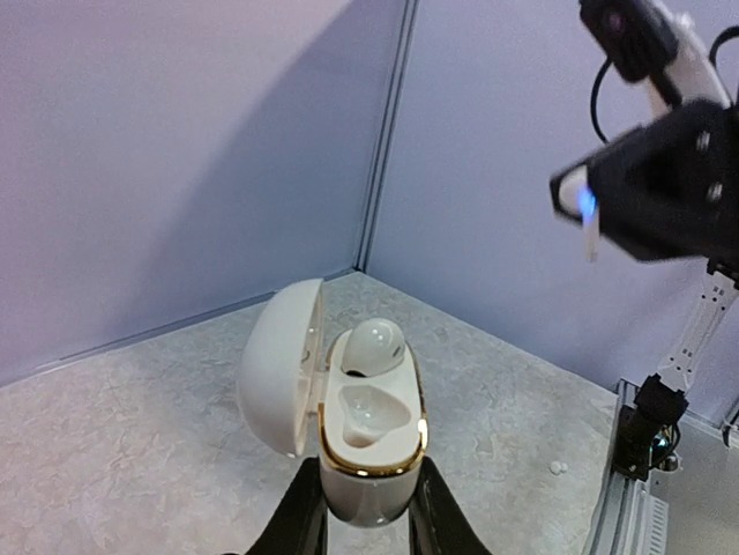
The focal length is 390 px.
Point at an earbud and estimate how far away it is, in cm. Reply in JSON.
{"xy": [375, 343], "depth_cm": 9.0}
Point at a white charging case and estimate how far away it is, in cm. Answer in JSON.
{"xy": [373, 424], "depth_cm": 7.5}
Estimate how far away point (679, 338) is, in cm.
45.6
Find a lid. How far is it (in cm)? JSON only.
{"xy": [281, 357], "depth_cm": 7.7}
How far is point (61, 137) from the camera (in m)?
0.40
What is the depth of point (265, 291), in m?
0.84
